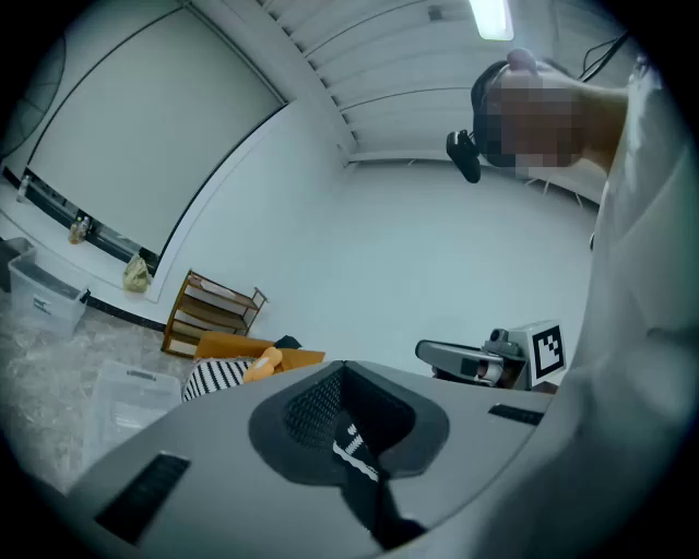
Can you tell how far the point at <489, 293> is from the camera? (in m) Tell me briefly.
=> Roughly 0.85 m.
The point at <422, 175> — depth? (in m) Tell me briefly.
=> Around 1.42 m.
Give me the direct distance from the point at <489, 293> to the point at <271, 158>. (in m) Tell me briefly.
=> Roughly 2.04 m in a straight line.
nearer the camera? the point at <271, 158> or the point at <329, 214>
Answer in a sentence.
=> It's the point at <271, 158>.
What is the distance between the camera and the point at <315, 219>? (in m) Tell me briefly.
=> Maybe 1.82 m.
Range to the point at <280, 218>? (in m) Answer in a sentence.
=> It's about 1.58 m away.
What's the depth of the point at <239, 247> in this frame? (in m) Answer in a sentence.
=> That's 1.38 m.
